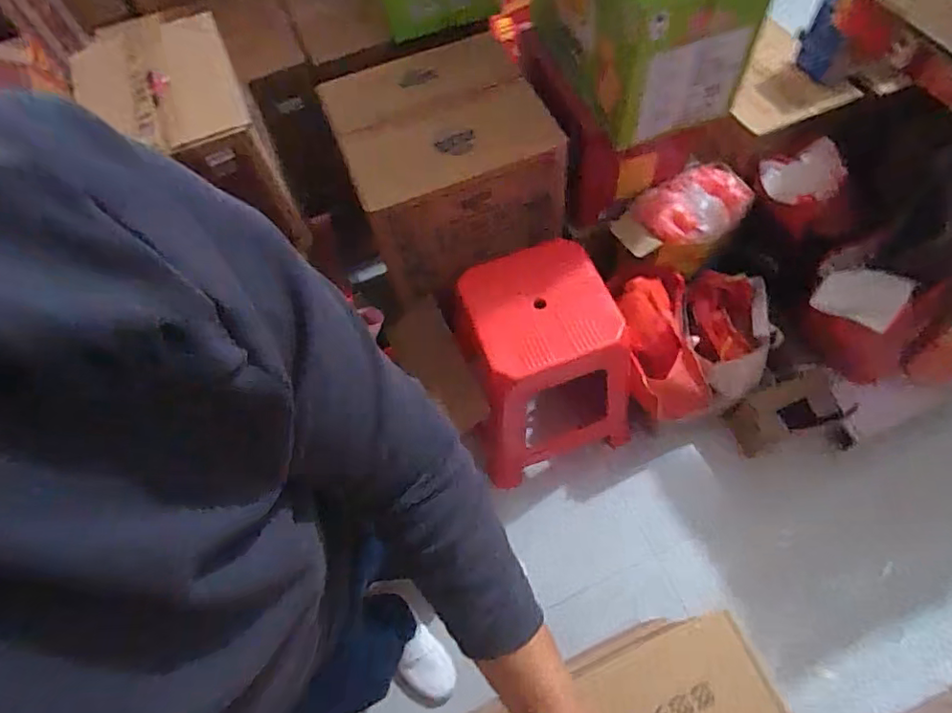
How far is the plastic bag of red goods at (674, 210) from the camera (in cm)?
124.0
